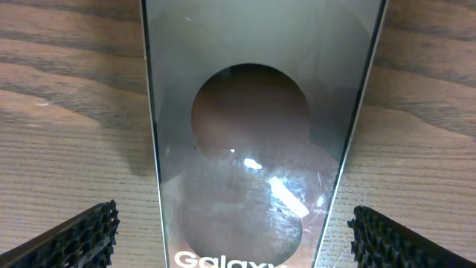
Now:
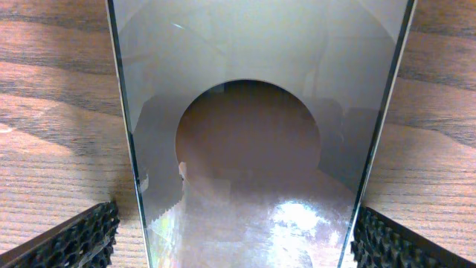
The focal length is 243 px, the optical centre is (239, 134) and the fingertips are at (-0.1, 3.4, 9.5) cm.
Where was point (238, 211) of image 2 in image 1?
[240, 176]
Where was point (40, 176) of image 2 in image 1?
[70, 145]
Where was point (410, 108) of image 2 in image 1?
[385, 92]
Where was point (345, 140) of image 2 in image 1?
[330, 115]
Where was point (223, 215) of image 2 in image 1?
[228, 179]
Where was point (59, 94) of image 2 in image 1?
[92, 74]
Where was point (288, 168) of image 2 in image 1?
[284, 140]
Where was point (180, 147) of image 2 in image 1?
[194, 122]
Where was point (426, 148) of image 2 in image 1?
[398, 126]
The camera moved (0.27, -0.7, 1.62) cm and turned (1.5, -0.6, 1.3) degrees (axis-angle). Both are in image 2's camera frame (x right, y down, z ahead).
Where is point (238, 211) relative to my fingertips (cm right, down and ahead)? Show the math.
In image 1: (240, 176)
Lens distortion: small
With the camera's turn undone = (240, 176) rotated by (-1.5, 0.6, -1.3) degrees = (244, 183)
Parallax in y = 183 - 211 = -28 px
Pixels from centre = 183 - 134 = 49 px
Depth = (focal length × move down - pixels from centre × move ahead) / parallax = (243 × (-0.7) - 49 × 1.62) / (-28) = (-170.1 - 79.38) / (-28) = -249.48 / (-28) = 8.9 cm
Right of the camera = (x - centre x) × depth / focal length = (238 - 239) × 8.9 / 243 = 0.0 cm
Down from the camera = (y - centre y) × depth / focal length = (211 - 134) × 8.9 / 243 = 2.8 cm
From the fingertips = (right, down, depth) - fingertips = (0.0, 2.8, 8.9) - (-0.1, 3.4, 9.5) = (0.1, -0.6, -0.6) cm
Between the fingers? yes
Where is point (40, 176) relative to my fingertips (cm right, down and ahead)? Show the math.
In image 1: (70, 145)
Lens distortion: small
With the camera's turn undone = (70, 145) rotated by (-1.5, 0.6, -1.3) degrees = (74, 155)
Parallax in x = 74 - 40 = 34 px
Pixels from centre = 74 - 239 = -165 px
Depth = (focal length × move right - pixels from centre × move ahead) / parallax = (243 × 0.27 - (-165) × 1.62) / 34 = (65.61 - (-267.3)) / 34 = 332.91 / 34 = 9.8 cm
Right of the camera ≈ -8.2 cm
Down from the camera ≈ 1.7 cm
From the fingertips = (right, down, depth) - fingertips = (-8.2, 1.7, 9.8) - (-0.1, 3.4, 9.5) = (-8.1, -1.7, 0.3) cm
Between the fingers? no
